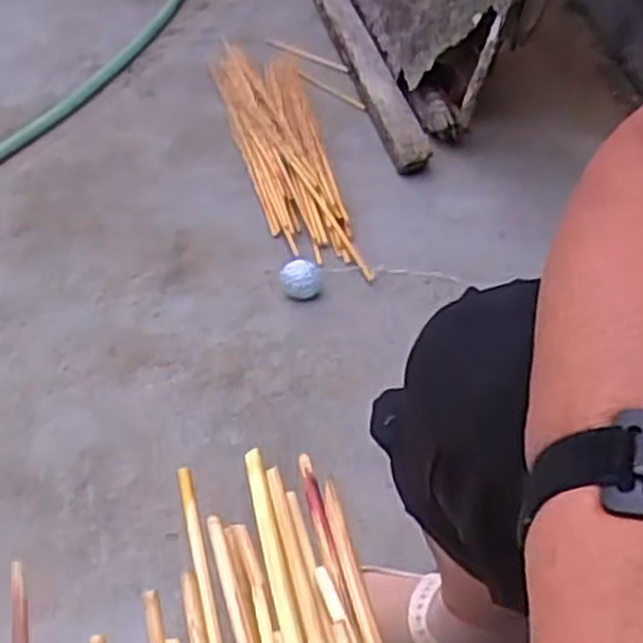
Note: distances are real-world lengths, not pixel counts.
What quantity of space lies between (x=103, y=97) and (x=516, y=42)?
2.234 ft

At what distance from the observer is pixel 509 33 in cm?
107.1

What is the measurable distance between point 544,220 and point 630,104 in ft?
1.220

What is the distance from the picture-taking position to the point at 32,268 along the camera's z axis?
1093mm

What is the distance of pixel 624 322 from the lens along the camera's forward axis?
272 millimetres

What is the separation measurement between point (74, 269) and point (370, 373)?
430 mm

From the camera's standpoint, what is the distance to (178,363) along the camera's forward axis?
969 millimetres

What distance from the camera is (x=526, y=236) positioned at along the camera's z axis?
1132 mm

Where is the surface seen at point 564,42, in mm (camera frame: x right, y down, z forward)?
(382, -440, 1275)

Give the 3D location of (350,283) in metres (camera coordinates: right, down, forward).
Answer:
(0.037, -0.049, 1.057)

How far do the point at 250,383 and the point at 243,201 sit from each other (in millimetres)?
323

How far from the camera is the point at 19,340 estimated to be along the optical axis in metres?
1.006

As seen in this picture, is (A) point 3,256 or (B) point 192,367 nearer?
(B) point 192,367

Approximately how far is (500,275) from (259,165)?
387 mm

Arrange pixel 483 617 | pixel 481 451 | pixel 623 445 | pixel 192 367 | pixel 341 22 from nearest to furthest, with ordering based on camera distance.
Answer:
pixel 623 445 < pixel 481 451 < pixel 483 617 < pixel 192 367 < pixel 341 22

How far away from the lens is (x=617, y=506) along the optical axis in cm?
23.5

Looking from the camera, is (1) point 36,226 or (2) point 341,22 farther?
(2) point 341,22

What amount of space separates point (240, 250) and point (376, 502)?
0.407m

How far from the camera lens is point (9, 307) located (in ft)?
3.389

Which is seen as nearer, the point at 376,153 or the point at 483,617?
the point at 483,617

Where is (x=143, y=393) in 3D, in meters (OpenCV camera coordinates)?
(-0.208, 0.084, 0.952)

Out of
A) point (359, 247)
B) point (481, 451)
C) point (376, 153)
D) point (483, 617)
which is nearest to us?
point (481, 451)

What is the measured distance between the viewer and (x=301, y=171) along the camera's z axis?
1196 mm
